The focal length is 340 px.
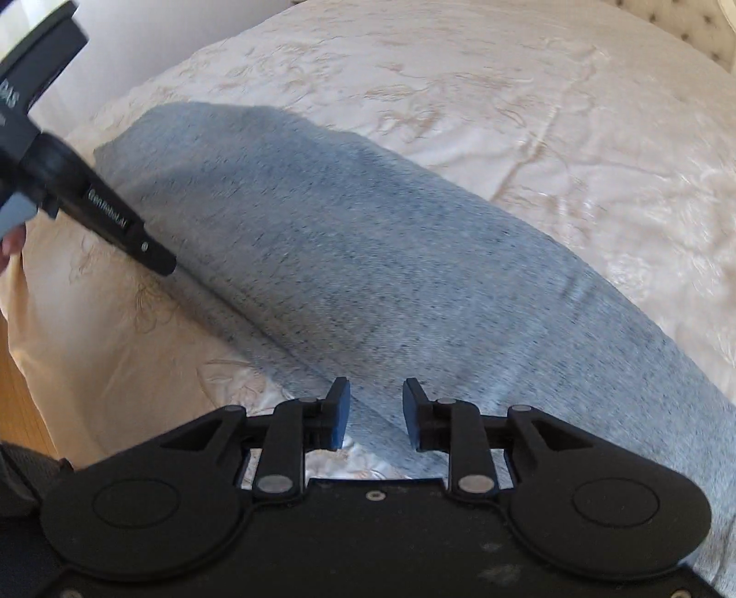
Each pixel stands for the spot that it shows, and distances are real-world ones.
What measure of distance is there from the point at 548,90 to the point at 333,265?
39.1 cm

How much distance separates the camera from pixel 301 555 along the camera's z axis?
0.040m

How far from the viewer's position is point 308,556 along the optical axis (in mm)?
40

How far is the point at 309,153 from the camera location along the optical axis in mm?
281

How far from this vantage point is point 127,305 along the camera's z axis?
0.237 m

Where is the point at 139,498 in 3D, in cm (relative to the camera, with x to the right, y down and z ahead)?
(-4.3, 3.5, 4.4)

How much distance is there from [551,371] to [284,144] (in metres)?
0.295

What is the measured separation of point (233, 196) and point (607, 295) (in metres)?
0.309

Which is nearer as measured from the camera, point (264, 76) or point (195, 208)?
point (195, 208)

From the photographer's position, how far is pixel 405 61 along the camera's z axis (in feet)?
1.290

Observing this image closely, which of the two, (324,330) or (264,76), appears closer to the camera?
(324,330)

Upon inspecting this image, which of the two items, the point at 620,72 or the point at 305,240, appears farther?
the point at 620,72

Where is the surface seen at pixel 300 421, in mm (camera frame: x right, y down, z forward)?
(-19, 29, 83)

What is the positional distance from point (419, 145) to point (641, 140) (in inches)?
12.16

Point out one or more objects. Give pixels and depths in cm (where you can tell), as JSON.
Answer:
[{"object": "bedspread", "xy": [506, 92], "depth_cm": 33.9}, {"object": "tufted headboard", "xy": [690, 36]}, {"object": "pants", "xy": [368, 275], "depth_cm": 22.3}]

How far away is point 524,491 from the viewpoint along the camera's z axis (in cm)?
5.2

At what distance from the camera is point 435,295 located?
21.5cm

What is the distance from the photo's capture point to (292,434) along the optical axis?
2.95 inches
